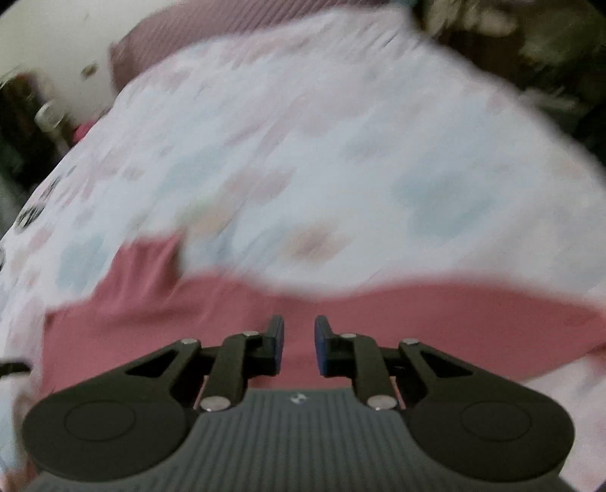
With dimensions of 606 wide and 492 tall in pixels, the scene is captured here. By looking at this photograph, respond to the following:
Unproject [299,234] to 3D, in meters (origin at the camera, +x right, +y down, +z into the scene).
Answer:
(-0.002, -0.028, 0.345)

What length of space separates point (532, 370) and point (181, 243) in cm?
44.8

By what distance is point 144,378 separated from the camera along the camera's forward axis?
62 mm

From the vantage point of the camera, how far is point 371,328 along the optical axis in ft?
0.818

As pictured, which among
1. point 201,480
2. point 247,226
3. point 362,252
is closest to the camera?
point 201,480

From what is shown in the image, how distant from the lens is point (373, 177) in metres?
0.384

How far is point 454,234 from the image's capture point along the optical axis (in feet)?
0.975

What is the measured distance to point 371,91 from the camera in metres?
0.581

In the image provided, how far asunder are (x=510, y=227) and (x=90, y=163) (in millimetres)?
1139

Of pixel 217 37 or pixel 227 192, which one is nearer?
pixel 227 192

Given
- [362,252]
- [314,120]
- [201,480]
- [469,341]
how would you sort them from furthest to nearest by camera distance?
[314,120], [362,252], [469,341], [201,480]

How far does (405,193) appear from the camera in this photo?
0.351m

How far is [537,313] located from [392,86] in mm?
612

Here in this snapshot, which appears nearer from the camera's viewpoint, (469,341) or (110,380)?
(110,380)

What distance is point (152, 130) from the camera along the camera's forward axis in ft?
2.483

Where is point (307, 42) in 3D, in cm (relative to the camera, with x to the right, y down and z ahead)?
(2.7, -93.8, 98.9)

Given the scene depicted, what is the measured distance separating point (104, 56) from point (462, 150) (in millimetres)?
2572

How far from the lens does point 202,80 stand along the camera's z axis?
1.036 m

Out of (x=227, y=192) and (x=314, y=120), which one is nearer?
(x=227, y=192)

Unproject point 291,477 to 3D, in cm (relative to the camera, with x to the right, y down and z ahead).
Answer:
(-0.2, 3.7, 3.7)

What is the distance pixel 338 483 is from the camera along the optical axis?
1.41 inches

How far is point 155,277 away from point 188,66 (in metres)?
1.353

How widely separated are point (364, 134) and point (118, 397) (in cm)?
49.8
